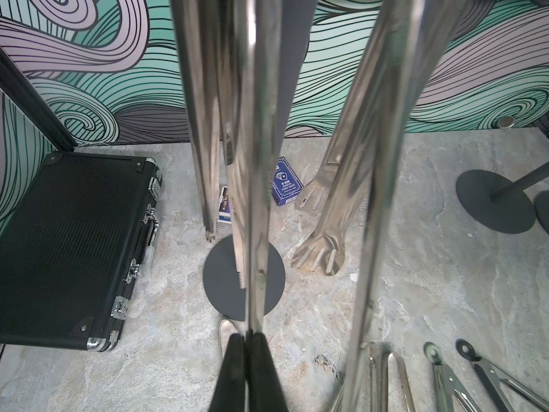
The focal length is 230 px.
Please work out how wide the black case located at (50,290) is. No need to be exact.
23 cm or so.
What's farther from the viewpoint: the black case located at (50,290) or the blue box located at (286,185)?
The more distant is the blue box.
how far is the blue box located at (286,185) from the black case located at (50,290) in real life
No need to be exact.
About 42 cm, straight-line.
